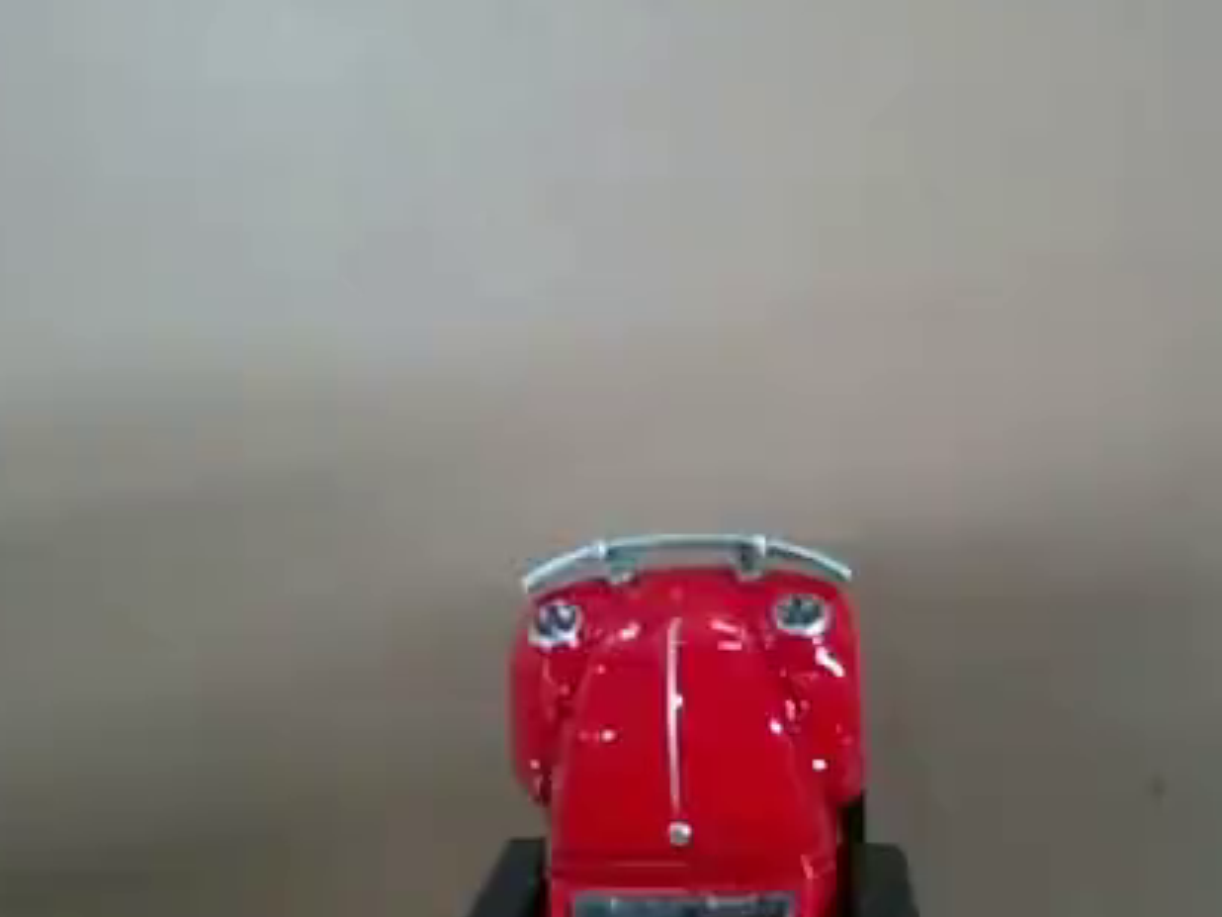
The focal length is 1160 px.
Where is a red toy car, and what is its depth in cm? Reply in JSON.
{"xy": [689, 716], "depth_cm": 13.2}
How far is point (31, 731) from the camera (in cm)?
38.6
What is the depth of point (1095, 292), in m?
0.361
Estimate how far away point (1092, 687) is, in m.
0.388
